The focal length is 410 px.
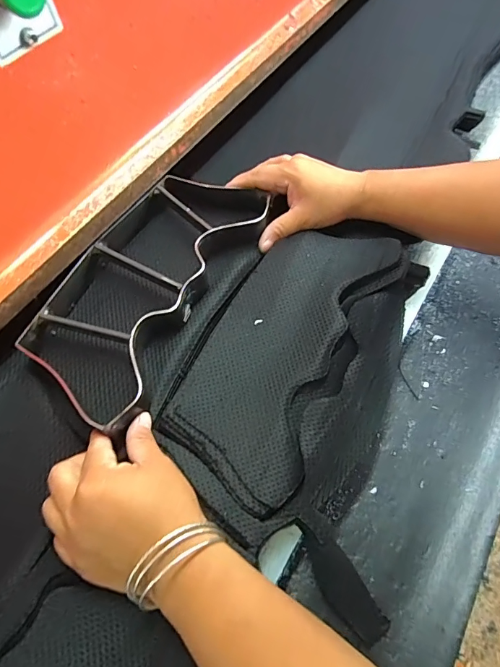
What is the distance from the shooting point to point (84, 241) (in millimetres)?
398

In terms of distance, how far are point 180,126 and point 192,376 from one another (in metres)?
0.277

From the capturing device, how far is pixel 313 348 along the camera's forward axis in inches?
14.50

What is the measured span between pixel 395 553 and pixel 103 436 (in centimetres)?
26.2

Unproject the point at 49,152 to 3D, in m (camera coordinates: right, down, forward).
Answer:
(-0.167, -0.152, 0.353)

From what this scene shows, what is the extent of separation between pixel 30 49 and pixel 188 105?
0.189 meters

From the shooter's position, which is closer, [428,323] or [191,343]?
[191,343]

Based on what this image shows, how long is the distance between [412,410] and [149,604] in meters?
0.286

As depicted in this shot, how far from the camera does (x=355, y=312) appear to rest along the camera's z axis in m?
0.379

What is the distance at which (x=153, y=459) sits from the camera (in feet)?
1.002

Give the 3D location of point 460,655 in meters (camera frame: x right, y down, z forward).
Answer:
(0.157, 0.239, 0.294)

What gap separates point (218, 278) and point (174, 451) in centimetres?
17.6

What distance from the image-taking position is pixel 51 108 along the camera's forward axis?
0.338 metres

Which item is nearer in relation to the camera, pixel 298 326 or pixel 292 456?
pixel 292 456

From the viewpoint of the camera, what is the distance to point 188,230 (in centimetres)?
45.6

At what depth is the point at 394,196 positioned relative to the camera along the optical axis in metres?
0.397

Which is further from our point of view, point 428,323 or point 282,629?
point 428,323

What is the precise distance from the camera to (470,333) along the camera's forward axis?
44.3cm

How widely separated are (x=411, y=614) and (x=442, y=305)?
1.023ft

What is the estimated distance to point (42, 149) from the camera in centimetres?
34.7

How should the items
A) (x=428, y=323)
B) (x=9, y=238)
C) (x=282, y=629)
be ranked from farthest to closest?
(x=428, y=323) → (x=9, y=238) → (x=282, y=629)

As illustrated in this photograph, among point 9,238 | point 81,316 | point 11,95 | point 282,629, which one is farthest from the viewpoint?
point 81,316

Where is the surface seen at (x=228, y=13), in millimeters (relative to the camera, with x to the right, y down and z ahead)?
(-23, -356, 459)
